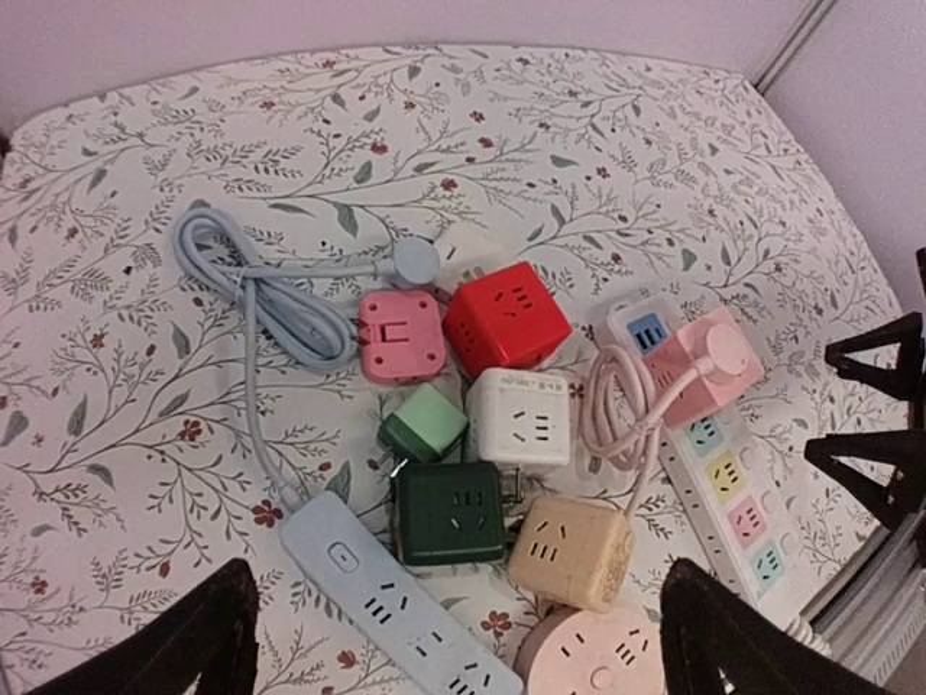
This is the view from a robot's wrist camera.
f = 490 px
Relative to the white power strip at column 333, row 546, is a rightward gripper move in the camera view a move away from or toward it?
Away from
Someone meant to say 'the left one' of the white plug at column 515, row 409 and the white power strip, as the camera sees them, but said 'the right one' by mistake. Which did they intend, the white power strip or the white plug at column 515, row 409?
The white power strip
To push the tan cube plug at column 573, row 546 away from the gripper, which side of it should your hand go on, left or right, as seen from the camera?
Left
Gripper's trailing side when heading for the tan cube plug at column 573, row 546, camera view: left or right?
Left
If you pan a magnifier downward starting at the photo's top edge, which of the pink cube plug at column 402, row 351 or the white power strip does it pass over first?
The pink cube plug
